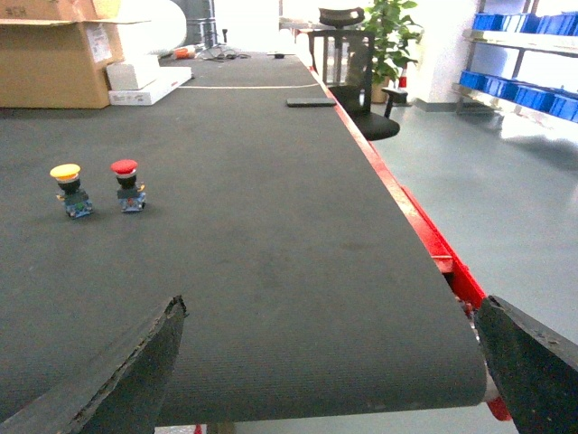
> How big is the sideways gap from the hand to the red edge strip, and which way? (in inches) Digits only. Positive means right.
8.0
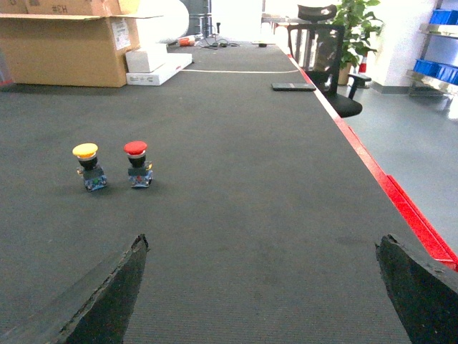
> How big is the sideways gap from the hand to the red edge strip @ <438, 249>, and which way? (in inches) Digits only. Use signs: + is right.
10.7
